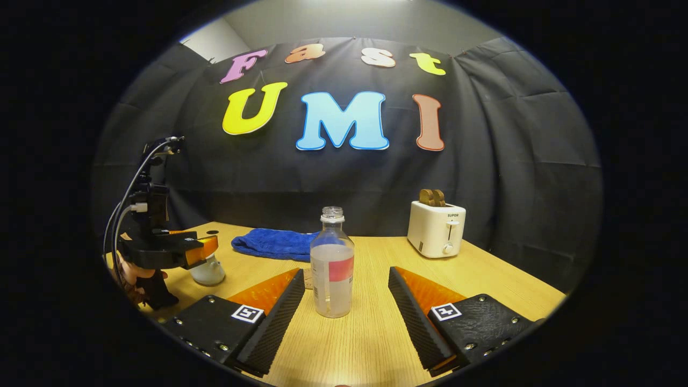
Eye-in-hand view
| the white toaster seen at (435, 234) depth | 37.0 cm |
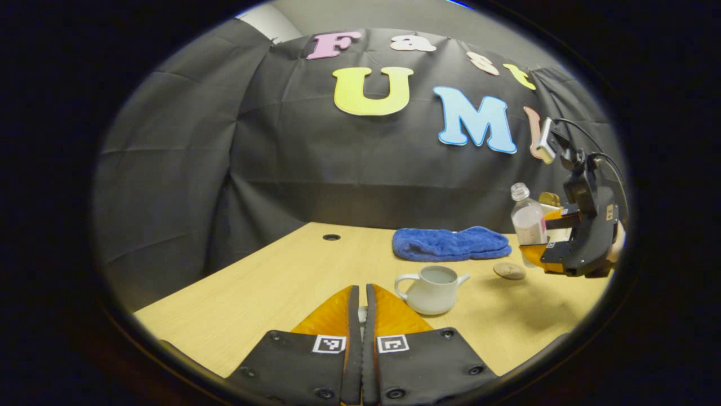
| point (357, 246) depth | 51.5 cm |
